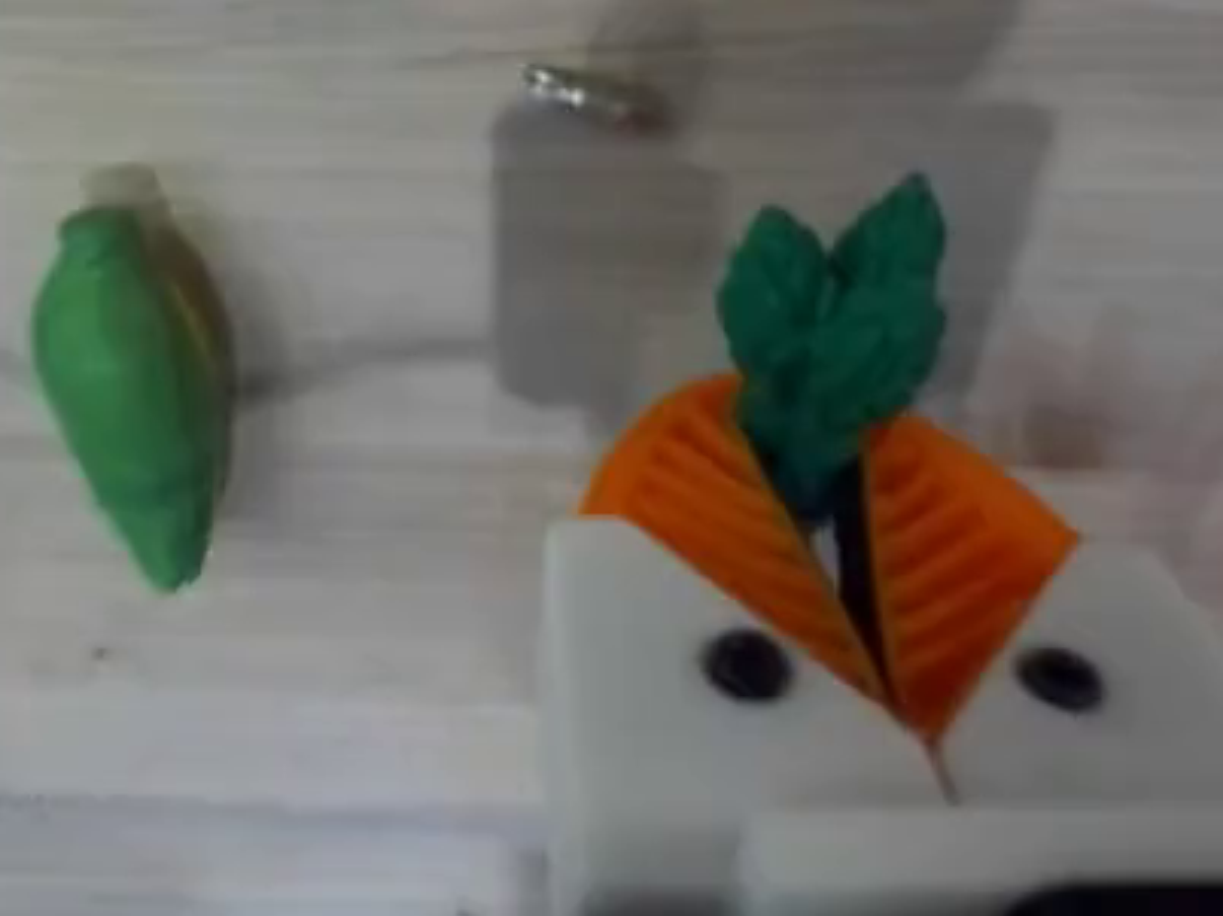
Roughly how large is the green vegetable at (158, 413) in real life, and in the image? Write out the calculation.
Real size ≈ 6.8 cm
Endpoints: (65, 226), (212, 520)
Size in the image = √((212 − 65)² + (520 − 226)²) = 329 px
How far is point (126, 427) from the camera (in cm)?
21.3
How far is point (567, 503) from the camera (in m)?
0.263
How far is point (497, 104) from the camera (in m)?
0.216
